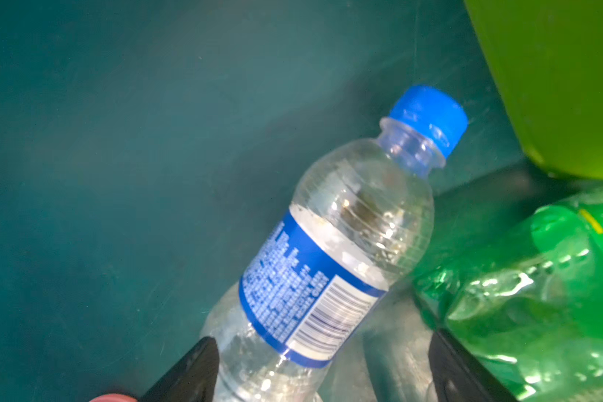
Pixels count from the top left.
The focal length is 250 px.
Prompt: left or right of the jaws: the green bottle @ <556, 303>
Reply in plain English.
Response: To grasp the green bottle @ <556, 303>, the jaws have to slide right.

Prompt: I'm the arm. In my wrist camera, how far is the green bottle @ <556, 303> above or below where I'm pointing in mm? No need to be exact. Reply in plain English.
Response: The vertical component of the green bottle @ <556, 303>'s offset from the gripper axis, in the wrist image, is 14 millimeters up.

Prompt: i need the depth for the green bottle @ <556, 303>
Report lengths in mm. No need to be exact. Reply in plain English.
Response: The photo places the green bottle @ <556, 303> at a depth of 93 millimeters.

